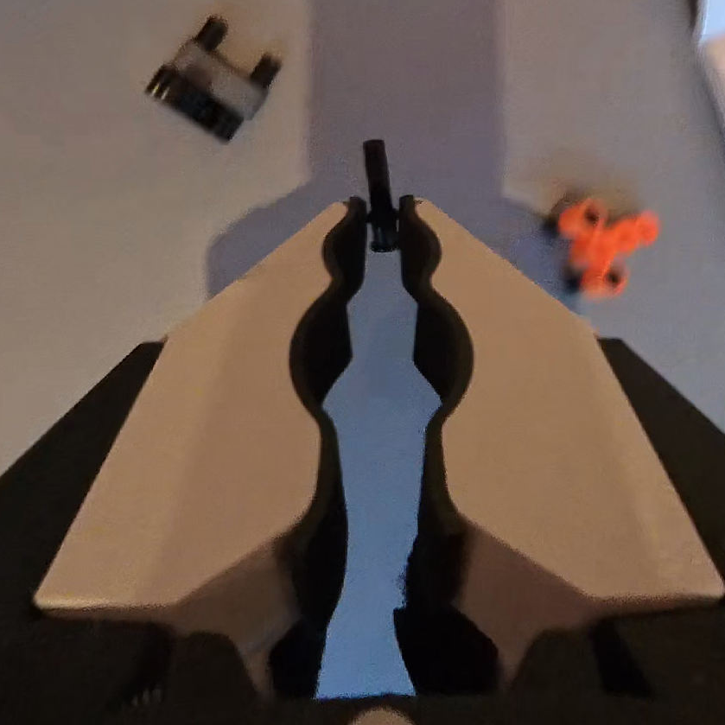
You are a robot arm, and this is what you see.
(1) From where the camera sits, does the surface at (535, 480) lie nearer than the small black pin at (377, 184)? Return a boolean.
Solution: true
(2) What distance is the surface at (181, 146) from the camera at? Answer in a sentence.
Solution: The surface at (181, 146) is at a depth of 172 millimeters.
(3) Estimate depth: the surface at (653, 94). Answer in a sentence.
Solution: From the lens, the surface at (653, 94) is about 171 millimeters away.
(4) Would you say the surface at (149, 469) or the surface at (488, 266) is farther from the camera? Answer in a sentence.
Solution: Between the surface at (149, 469) and the surface at (488, 266), the more distant from the lens is the surface at (488, 266).
(5) Work out how far the small black pin at (377, 184) is from the surface at (181, 146). Answer in a sentence.
Solution: A string stretched from the small black pin at (377, 184) to the surface at (181, 146) would measure 59 millimeters.
(6) I want to know how far the surface at (482, 92) is from the camera. Answer in a sentence.
Solution: Judging by eye, the surface at (482, 92) is 171 millimeters from the camera.
(7) What's the distance from my viewpoint to the surface at (120, 52)? Answer in a sentence.
Solution: The surface at (120, 52) appears at a camera distance of 169 millimeters.
